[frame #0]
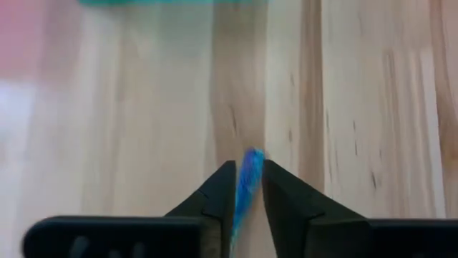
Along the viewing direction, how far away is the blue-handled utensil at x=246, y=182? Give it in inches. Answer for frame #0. 6.5 inches
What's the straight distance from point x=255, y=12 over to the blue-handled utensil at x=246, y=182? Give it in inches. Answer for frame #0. 5.2 inches
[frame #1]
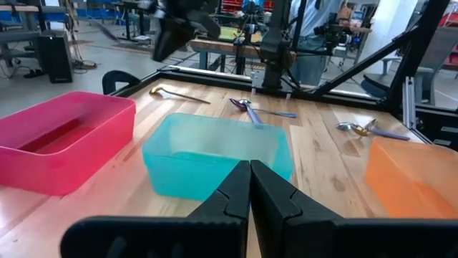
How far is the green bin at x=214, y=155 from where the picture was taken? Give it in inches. 16.3 inches
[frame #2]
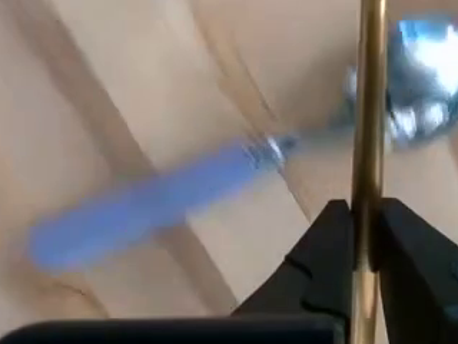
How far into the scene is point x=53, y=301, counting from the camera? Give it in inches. 7.1 inches
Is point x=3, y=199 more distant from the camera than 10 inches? No
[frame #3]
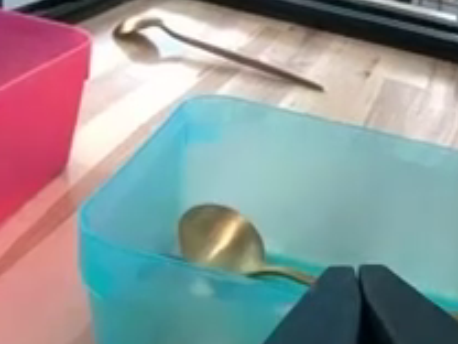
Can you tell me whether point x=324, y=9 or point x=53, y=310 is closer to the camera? Point x=53, y=310
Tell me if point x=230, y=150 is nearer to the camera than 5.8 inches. No
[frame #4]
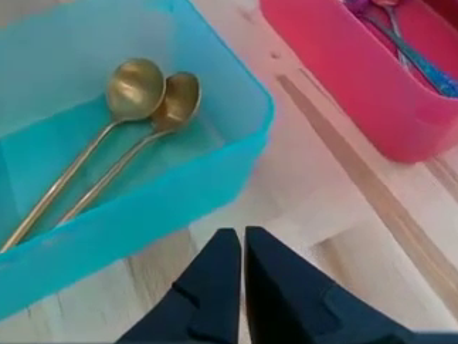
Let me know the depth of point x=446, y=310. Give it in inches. 9.2 inches
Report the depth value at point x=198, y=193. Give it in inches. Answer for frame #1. 12.0 inches
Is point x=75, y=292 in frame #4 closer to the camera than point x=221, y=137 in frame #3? Yes
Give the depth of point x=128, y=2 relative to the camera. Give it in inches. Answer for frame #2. 5.8 inches
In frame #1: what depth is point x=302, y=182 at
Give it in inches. 14.2 inches
